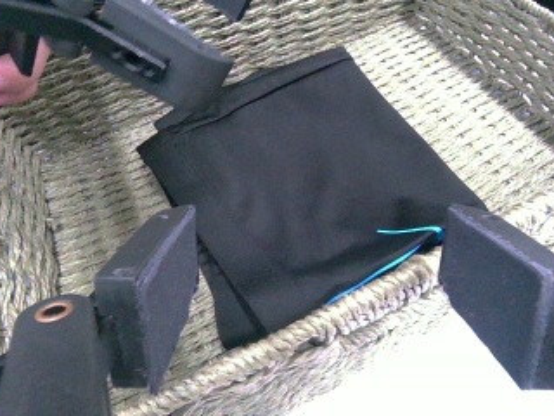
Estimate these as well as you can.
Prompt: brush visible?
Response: nope

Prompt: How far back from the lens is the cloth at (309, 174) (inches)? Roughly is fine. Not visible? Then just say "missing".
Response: 10

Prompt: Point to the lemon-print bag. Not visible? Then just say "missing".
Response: missing

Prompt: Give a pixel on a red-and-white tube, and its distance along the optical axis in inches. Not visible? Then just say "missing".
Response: missing

